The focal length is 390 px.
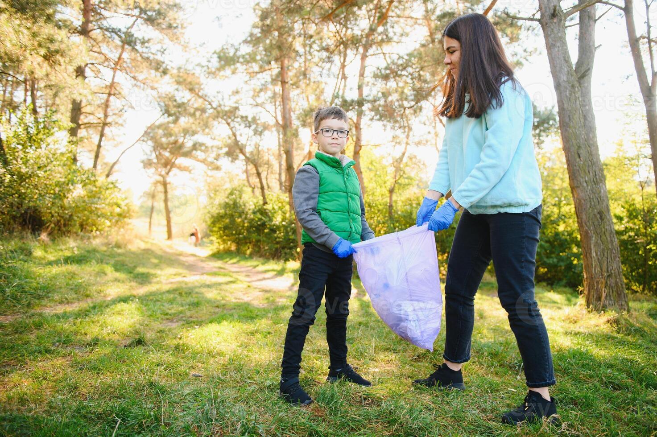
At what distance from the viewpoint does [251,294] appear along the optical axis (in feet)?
19.3

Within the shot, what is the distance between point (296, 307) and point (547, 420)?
1.30m

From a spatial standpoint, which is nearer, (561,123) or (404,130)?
(561,123)

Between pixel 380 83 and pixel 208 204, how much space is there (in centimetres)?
913

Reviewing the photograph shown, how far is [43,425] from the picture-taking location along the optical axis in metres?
1.62

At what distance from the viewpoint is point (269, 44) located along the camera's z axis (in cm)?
805

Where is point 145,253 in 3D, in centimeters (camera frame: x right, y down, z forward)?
(-459, 89, 986)

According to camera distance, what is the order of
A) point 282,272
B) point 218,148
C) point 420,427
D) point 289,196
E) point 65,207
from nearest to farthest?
point 420,427 → point 65,207 → point 282,272 → point 289,196 → point 218,148

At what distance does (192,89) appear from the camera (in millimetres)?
13773

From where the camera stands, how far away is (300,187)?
218cm

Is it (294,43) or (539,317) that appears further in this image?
(294,43)

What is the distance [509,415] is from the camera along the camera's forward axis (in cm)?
184

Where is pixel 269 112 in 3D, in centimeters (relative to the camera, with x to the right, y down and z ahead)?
(-195, -350, 1298)

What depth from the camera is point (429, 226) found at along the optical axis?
2.12 m

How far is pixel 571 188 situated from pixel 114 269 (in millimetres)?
6797

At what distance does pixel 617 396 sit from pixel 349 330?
78.7 inches

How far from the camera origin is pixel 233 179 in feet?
75.1

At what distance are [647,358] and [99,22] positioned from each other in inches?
532

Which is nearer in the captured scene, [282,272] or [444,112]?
[444,112]

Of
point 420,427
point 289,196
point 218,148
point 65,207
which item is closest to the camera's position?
point 420,427

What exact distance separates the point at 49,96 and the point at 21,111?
54 cm

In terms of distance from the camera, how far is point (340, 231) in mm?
2238

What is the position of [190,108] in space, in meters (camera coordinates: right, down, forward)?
(-4.83, -3.87, 13.74)
